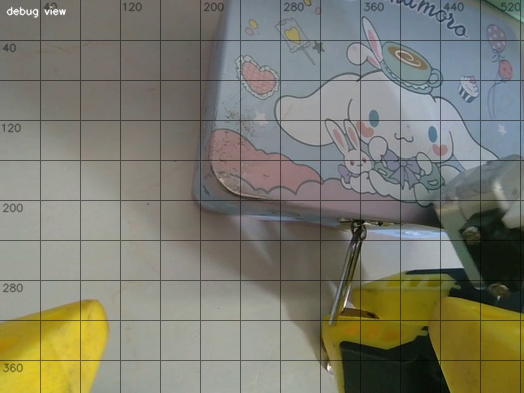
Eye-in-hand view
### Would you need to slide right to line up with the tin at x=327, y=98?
yes

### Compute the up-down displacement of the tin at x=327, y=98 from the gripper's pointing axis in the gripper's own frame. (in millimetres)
up 49

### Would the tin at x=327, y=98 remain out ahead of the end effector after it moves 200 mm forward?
no

